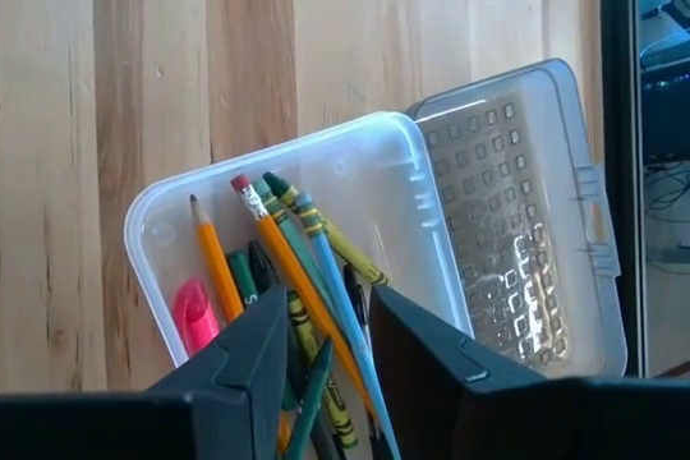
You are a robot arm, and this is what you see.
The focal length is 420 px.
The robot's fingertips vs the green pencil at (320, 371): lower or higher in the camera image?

In the camera image, the robot's fingertips appear higher than the green pencil at (320, 371).

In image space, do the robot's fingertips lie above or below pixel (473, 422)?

The robot's fingertips appear above pixel (473, 422) in the image.

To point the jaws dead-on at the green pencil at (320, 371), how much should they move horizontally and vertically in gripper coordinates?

Move the gripper 0.3 cm right and 6.6 cm down.

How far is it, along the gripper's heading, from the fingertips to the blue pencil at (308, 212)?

About 7.8 cm.

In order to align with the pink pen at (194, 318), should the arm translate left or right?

Left, as far as I can tell.

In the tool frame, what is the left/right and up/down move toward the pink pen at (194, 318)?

The in-plane displacement from the gripper axis to the pink pen at (194, 318) amounts to 4.7 cm left and 3.1 cm down.

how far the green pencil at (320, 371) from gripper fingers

Around 8.4 cm, I'd say.

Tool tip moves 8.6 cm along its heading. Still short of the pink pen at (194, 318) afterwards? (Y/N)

N.

